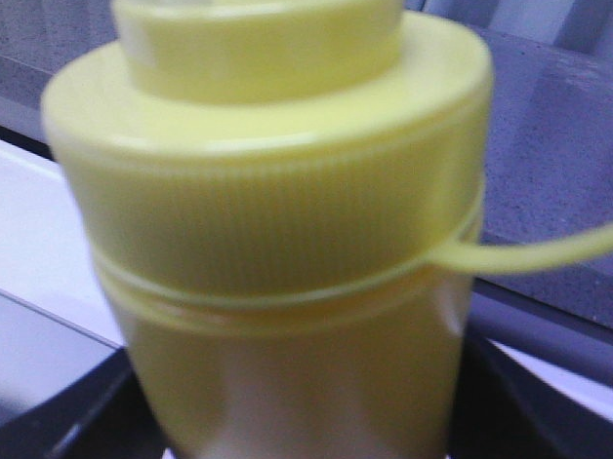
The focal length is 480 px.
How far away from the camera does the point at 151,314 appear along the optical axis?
6.8 cm

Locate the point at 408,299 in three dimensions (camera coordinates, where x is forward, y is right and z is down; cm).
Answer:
(7.0, 1.5, 1.0)

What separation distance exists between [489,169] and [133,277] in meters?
0.37

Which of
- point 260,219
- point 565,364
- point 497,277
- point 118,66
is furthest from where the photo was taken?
point 565,364

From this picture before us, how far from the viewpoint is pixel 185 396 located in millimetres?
72

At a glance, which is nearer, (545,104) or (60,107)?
(60,107)

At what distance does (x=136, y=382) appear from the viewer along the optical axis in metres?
0.08

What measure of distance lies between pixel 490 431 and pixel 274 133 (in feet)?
0.18

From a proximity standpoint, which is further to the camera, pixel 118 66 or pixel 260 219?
pixel 118 66

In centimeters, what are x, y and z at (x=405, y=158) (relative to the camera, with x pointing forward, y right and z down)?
(6.5, 1.3, -1.0)

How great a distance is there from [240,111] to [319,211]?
0.02m

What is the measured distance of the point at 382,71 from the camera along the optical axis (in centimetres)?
7.9

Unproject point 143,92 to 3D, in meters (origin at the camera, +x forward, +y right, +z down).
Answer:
(0.072, -0.024, -0.021)

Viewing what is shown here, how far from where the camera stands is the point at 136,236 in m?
0.06

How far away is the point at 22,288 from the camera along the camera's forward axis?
349mm

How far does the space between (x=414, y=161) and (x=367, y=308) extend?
21 millimetres

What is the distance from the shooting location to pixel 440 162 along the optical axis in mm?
73

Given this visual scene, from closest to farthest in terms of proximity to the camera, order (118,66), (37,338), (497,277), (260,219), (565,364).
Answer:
(260,219), (118,66), (37,338), (497,277), (565,364)

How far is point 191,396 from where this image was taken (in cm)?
7.1

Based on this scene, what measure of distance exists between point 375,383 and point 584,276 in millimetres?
291

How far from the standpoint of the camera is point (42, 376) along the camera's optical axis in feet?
0.84

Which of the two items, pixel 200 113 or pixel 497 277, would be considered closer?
pixel 200 113

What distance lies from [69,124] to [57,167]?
46.0 cm
